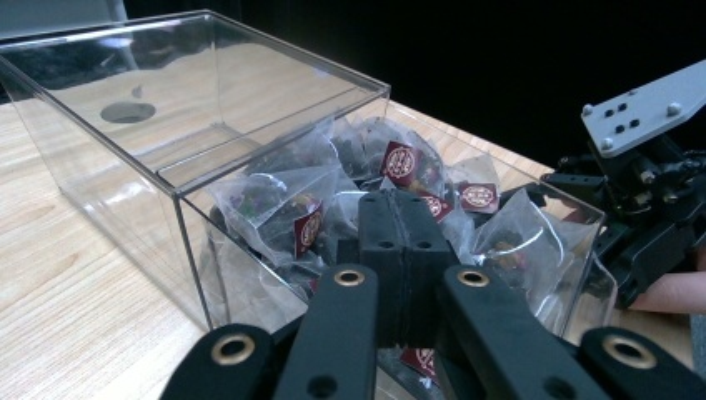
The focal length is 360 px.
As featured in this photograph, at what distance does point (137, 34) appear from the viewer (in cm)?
26.5

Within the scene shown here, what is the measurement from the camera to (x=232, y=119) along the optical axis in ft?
1.166

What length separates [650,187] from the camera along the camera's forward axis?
20.7cm

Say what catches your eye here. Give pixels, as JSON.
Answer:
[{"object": "clear box", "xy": [207, 125]}]

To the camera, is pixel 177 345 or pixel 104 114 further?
pixel 104 114

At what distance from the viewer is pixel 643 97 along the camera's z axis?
209 mm

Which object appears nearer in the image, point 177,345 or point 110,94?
point 177,345

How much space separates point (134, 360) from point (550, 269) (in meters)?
0.217

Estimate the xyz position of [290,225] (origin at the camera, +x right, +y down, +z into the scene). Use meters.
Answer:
(-0.026, 0.010, 0.148)

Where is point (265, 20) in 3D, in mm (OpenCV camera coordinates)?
(-307, -628, 1259)

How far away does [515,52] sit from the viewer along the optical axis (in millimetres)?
714

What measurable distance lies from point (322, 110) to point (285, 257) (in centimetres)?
9.8

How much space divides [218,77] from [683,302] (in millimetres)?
386

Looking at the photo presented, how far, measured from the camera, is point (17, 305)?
0.680 feet

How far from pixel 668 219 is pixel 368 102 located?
7.35 inches

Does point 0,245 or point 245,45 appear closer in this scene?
point 0,245

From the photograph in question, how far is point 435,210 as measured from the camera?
0.165 meters

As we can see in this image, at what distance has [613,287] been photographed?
0.203m
